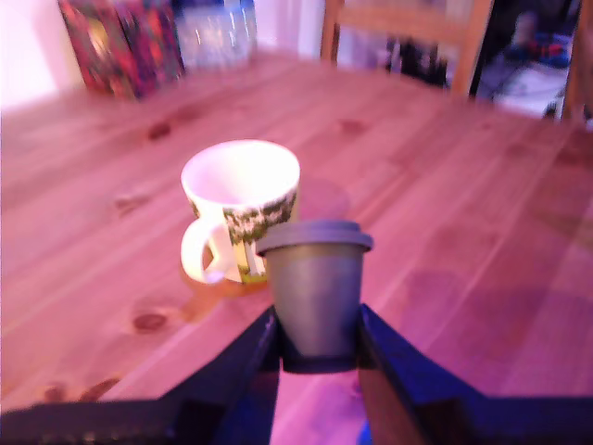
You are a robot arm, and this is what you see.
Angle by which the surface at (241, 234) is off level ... 87 deg
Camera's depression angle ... 41 deg
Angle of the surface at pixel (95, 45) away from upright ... 1 deg
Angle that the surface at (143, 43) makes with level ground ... 87 deg
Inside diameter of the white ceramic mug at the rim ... 7.6 centimetres
